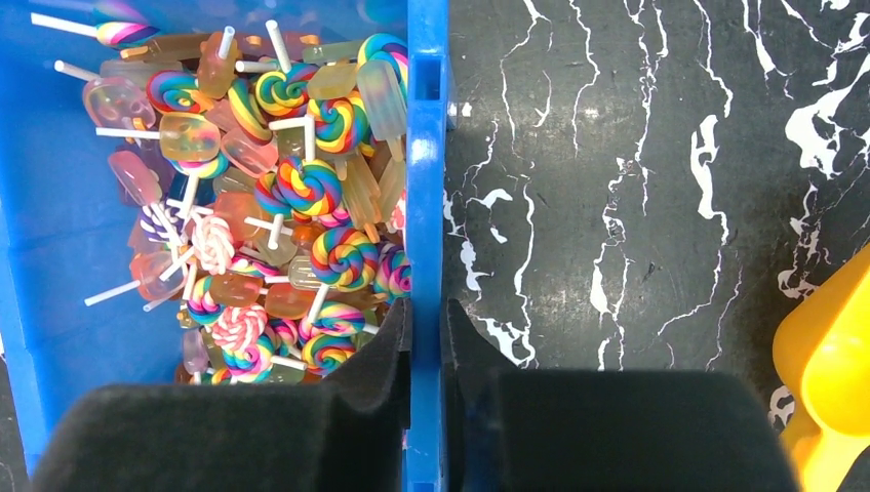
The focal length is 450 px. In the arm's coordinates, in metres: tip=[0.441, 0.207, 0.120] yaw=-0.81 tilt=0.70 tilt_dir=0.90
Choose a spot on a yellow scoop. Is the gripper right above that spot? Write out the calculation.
Yellow scoop: pixel (823, 333)
Going straight down, the gripper lands at: (430, 307)
Offset right in the picture ≈ 0.169 m
Offset up in the picture ≈ -0.026 m
Picture right, in the arm's axes = (cos(yaw), sin(yaw)) = (cos(-0.81), sin(-0.81)) = (0.689, -0.724)
Picture up, in the arm's axes = (-sin(yaw), cos(yaw)) = (0.724, 0.689)
Move = offset right · picture right + offset up · picture up = 0.169 · (0.689, -0.724) + (-0.026) · (0.724, 0.689) = (0.098, -0.140) m
New position = tip + move = (0.441, 0.207) + (0.098, -0.140) = (0.539, 0.067) m
Distance to move = √(0.098² + (-0.140)²) = 0.171 m
Lined up (within 0.02 m)? 0.171 ≥ 0.02, so no
